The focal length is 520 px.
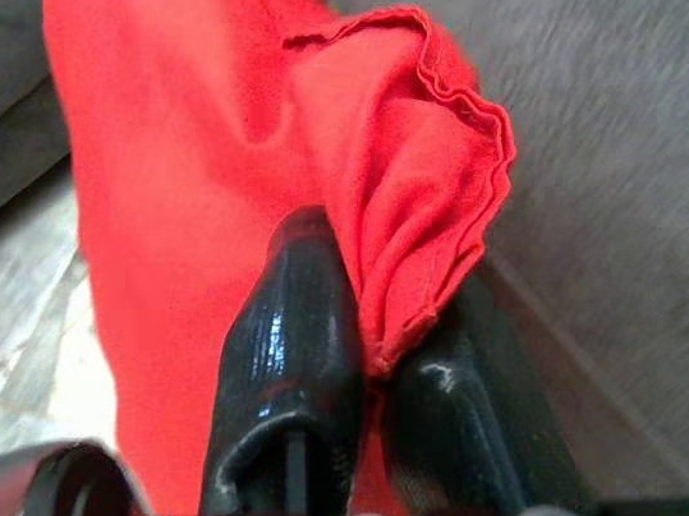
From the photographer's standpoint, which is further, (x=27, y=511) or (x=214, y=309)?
(x=214, y=309)

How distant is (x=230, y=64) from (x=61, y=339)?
0.921 m

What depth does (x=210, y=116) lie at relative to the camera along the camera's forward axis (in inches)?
4.67

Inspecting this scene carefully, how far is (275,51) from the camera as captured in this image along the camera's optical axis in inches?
4.93

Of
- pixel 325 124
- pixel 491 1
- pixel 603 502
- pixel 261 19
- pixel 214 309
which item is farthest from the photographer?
pixel 491 1

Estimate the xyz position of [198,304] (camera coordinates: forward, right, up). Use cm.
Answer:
(11.0, -3.1, -1.0)

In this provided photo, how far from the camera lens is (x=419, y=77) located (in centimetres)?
8.1

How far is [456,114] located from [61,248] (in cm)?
98.3

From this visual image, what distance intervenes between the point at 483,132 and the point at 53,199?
1027mm

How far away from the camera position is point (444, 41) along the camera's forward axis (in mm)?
86

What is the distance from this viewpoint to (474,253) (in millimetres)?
60

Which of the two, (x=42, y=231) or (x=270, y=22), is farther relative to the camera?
(x=42, y=231)

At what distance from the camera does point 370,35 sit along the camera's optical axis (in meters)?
0.097

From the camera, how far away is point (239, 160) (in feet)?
0.367

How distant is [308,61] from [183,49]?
4.6 centimetres

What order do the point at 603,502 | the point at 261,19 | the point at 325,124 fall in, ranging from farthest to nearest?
the point at 261,19 > the point at 325,124 > the point at 603,502

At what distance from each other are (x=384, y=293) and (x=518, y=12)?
151mm

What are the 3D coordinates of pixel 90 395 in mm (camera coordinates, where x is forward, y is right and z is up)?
(865, -429, -231)

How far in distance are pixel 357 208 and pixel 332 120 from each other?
0.81 inches

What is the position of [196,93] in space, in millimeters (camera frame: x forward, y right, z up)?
(124, -36, 40)

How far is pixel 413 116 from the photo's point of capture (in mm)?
75

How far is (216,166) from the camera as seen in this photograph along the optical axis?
0.387 feet

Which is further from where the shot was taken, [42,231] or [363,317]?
[42,231]
